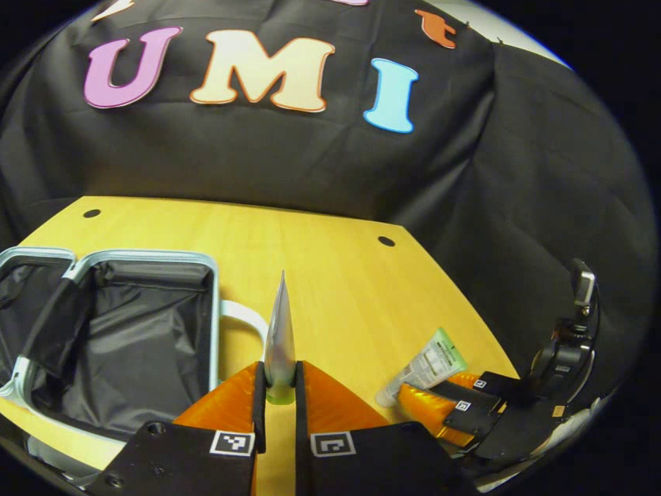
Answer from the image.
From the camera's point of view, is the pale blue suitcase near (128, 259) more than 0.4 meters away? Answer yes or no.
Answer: No.
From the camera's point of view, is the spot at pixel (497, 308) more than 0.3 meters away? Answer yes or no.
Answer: Yes.
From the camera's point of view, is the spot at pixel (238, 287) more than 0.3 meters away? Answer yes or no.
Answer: Yes.
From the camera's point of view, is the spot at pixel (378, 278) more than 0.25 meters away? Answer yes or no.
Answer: Yes.
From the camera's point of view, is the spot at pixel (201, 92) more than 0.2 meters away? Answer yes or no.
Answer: Yes.
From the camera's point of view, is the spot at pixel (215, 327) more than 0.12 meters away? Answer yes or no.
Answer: Yes.
